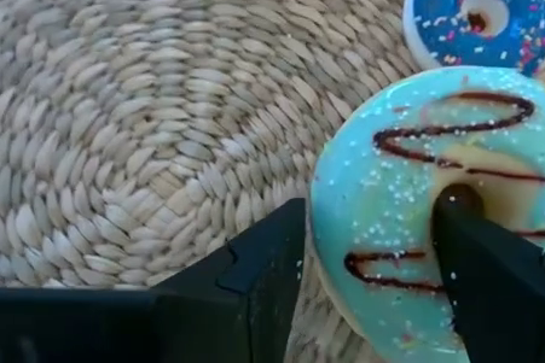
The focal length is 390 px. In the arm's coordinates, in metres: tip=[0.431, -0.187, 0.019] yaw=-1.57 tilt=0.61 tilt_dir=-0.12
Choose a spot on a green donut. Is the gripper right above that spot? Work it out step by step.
Green donut: pixel (482, 200)
Going straight down, the gripper lands at: (363, 217)
Gap right in the image ≈ 0.030 m
Gap up in the image ≈ 0.004 m
Image right, in the arm's axes = (cos(yaw), sin(yaw)) = (cos(-1.57), sin(-1.57)) = (0.001, -1.000)
Image up, in the arm's axes = (-sin(yaw), cos(yaw)) = (1.000, 0.001)
Move = gap right * image right + gap up * image up = 0.030 * (0.001, -1.000) + 0.004 * (1.000, 0.001) = (0.004, -0.030) m
New position = tip + move = (0.431, -0.187) + (0.004, -0.030) = (0.435, -0.217) m
Distance to move = sqrt(0.004^2 + (-0.030)^2) = 0.030 m
Lined up (within 0.02 m)? 0.030 >= 0.02, so no
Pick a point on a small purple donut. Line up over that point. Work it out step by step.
Small purple donut: pixel (482, 7)
Going straight down, the gripper lands at: (363, 217)
Gap right in the image ≈ 0.040 m
Gap up in the image ≈ 0.067 m
Image right, in the arm's axes = (cos(yaw), sin(yaw)) = (cos(-1.57), sin(-1.57)) = (0.001, -1.000)
Image up, in the arm's axes = (-sin(yaw), cos(yaw)) = (1.000, 0.001)
Move = gap right * image right + gap up * image up = 0.040 * (0.001, -1.000) + 0.067 * (1.000, 0.001) = (0.067, -0.040) m
New position = tip + move = (0.431, -0.187) + (0.067, -0.040) = (0.498, -0.227) m
Distance to move = sqrt(0.067^2 + (-0.040)^2) = 0.078 m
Lined up before moving (within 0.02 m)? 0.078 >= 0.02, so no
